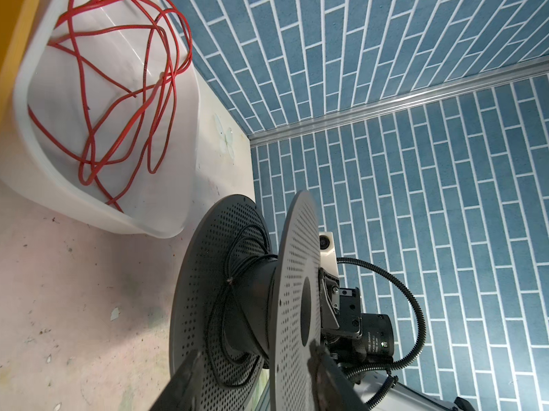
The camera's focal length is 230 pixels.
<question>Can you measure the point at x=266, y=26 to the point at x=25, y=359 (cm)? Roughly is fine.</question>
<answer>approx. 55 centimeters</answer>
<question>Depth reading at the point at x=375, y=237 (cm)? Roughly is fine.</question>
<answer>approx. 73 centimeters</answer>
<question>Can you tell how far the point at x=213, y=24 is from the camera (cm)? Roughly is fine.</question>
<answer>approx. 44 centimeters</answer>
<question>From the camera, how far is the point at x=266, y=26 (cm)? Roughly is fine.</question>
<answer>approx. 46 centimeters</answer>
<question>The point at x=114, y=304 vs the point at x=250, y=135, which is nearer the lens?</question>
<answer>the point at x=114, y=304</answer>
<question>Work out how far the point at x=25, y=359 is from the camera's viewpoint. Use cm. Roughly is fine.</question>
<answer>approx. 14 centimeters</answer>
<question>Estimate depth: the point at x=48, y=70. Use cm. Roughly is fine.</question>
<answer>approx. 19 centimeters</answer>
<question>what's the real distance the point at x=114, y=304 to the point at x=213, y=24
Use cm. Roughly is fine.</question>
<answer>approx. 46 centimeters</answer>
